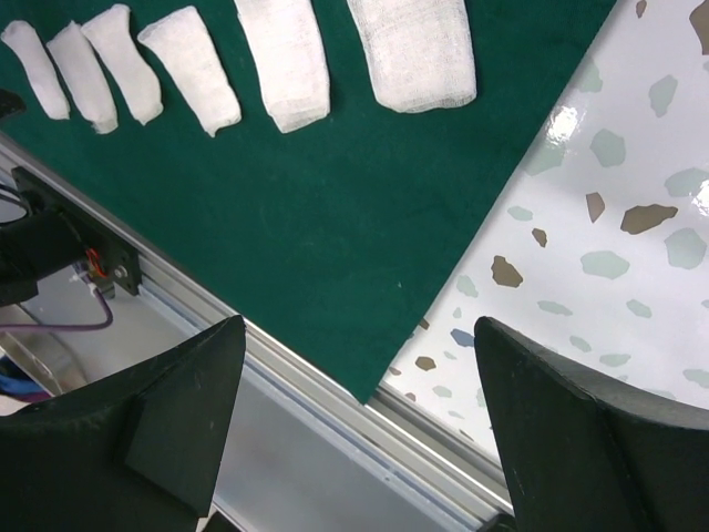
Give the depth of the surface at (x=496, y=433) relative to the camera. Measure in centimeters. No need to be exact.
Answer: 12 cm
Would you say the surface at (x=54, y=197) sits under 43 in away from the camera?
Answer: yes
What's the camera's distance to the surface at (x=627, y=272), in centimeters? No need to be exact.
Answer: 19 cm
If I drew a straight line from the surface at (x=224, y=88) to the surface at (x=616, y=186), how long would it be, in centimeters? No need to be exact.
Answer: 21 cm
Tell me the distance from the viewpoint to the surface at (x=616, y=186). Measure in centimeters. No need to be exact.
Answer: 18 cm
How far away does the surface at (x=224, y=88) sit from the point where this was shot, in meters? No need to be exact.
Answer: 0.26 m
